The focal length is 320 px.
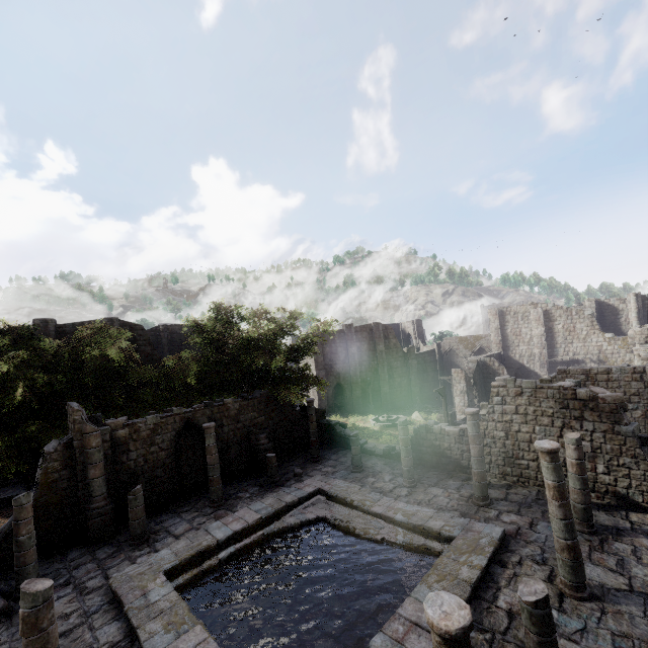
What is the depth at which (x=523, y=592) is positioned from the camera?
6.64 m

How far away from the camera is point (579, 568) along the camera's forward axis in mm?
8719

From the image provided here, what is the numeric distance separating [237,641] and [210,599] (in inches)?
79.9

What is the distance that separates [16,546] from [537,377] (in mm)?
48703

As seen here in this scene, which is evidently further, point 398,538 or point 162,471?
point 162,471

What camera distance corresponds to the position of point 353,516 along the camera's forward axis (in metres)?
14.4

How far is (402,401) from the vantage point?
47000 mm

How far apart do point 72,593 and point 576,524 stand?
1759 centimetres

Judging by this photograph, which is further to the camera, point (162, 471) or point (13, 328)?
point (13, 328)

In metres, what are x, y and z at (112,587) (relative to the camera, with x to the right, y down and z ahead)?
(-6.98, 8.72, 10.71)

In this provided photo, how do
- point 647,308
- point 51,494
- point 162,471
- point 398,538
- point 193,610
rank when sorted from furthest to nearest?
1. point 647,308
2. point 162,471
3. point 51,494
4. point 398,538
5. point 193,610

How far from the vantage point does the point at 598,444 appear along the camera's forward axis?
43.0ft

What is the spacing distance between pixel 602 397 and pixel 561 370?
492 inches

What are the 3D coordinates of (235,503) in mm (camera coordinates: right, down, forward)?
(-4369, 8862, 15977)

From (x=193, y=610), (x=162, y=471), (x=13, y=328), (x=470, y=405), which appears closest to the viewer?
(x=193, y=610)

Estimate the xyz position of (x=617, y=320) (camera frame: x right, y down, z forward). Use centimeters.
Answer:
(3921, -47, 4334)

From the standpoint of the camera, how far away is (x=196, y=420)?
723 inches

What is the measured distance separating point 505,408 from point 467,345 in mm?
33721

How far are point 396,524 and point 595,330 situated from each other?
126ft

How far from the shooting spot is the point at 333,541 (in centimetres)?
1285

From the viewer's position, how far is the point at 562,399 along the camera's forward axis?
547 inches

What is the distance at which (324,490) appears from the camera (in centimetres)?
1605

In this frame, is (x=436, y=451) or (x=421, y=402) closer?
(x=436, y=451)
